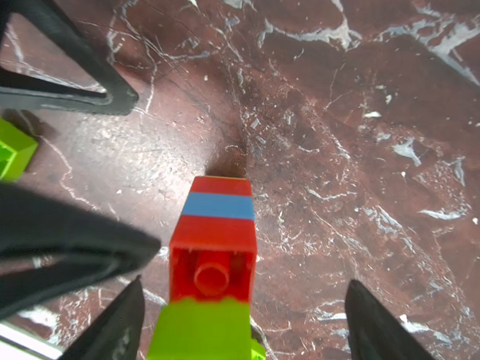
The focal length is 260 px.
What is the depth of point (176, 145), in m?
0.19
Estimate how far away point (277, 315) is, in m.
0.23
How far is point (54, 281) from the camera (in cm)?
7.7
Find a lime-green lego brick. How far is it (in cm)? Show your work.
Position in the image: (199, 348)
Endpoints: (152, 339), (250, 339)
Span in the image = 250 - 152 = 98 px
Physical span: about 3.2 cm
Distance = focal length * physical span / span in the image = 260 * 3.2 / 98 = 8.5 cm
